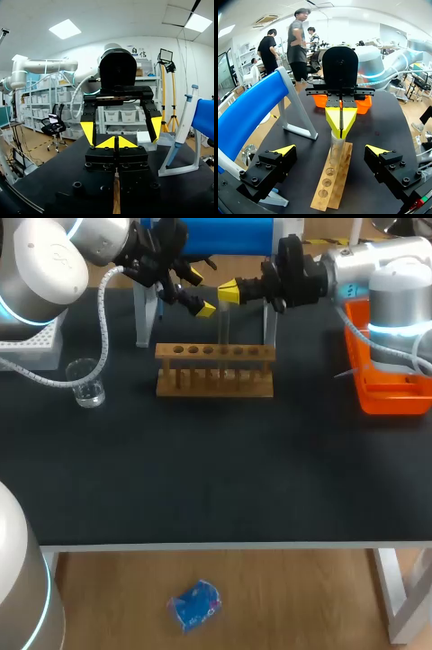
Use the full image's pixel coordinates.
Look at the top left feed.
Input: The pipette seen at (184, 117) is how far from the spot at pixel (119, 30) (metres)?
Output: 2.503m.
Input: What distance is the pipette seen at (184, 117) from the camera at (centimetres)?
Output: 17.4cm.
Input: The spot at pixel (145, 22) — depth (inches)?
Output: 56.4in.
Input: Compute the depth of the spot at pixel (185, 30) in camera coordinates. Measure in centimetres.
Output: 128.1cm.
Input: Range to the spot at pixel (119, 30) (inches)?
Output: 73.1in.
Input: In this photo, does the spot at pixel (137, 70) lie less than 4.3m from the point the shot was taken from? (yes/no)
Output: Yes.
